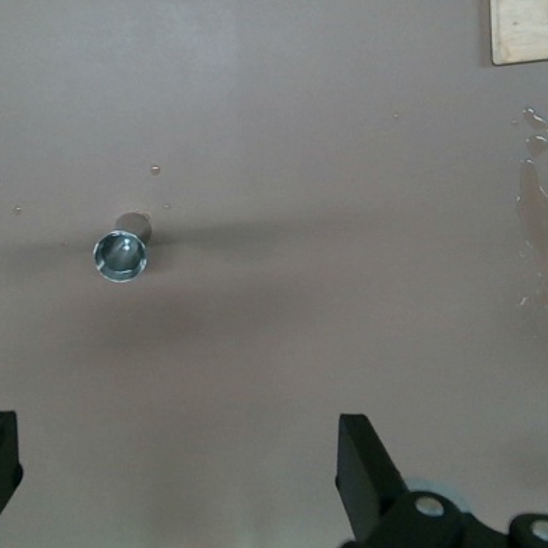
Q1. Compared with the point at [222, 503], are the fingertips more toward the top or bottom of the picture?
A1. Top

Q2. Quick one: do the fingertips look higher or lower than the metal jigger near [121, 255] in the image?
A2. Lower

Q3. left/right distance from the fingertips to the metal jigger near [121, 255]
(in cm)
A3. Left by 8.0 centimetres

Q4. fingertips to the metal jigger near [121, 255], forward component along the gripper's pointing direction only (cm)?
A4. Around 35.9 centimetres

